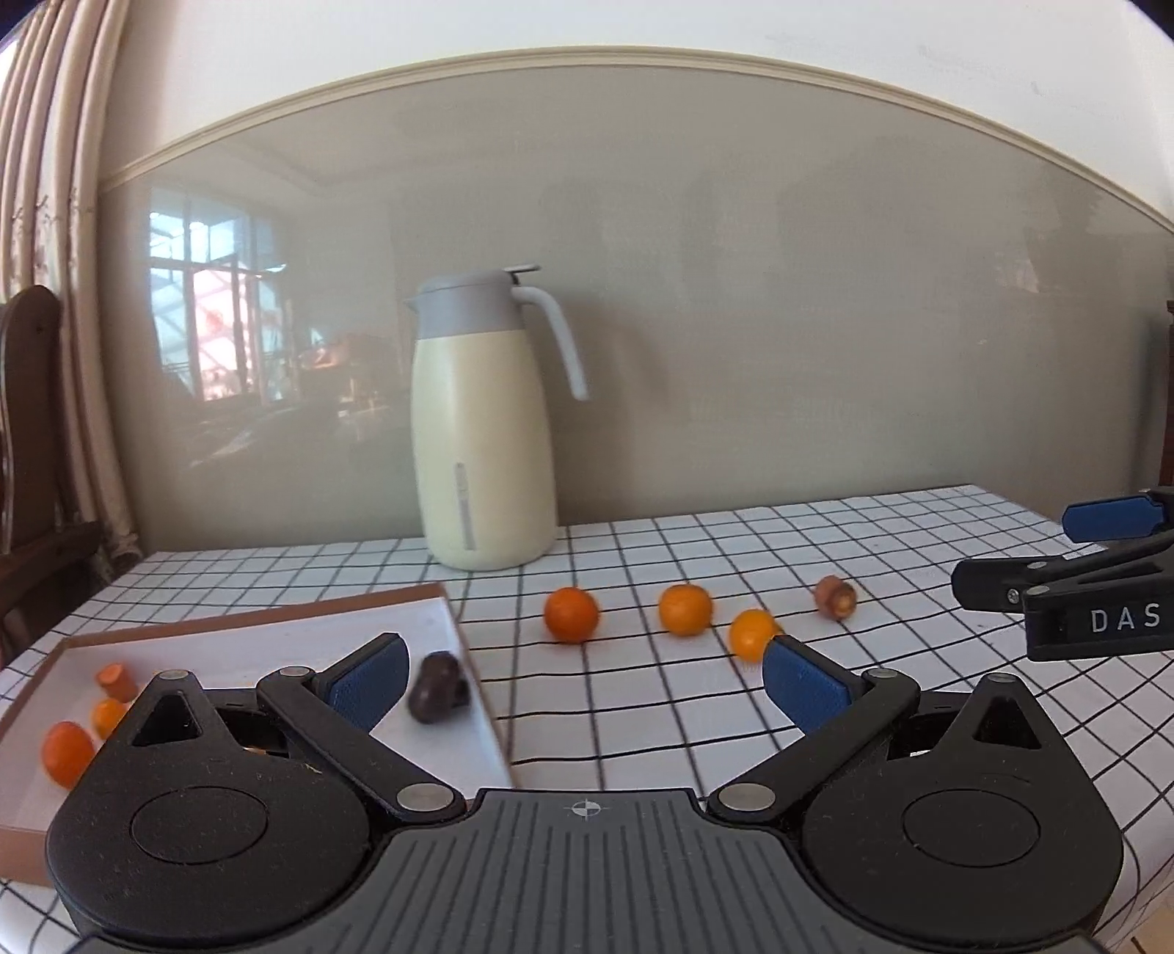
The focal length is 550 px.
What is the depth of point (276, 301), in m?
0.56
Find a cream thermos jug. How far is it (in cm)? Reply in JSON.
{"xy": [478, 409], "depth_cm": 47.1}
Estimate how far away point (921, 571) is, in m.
0.43
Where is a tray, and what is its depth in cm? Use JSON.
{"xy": [230, 650], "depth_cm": 33.2}
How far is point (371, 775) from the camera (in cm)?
6.4
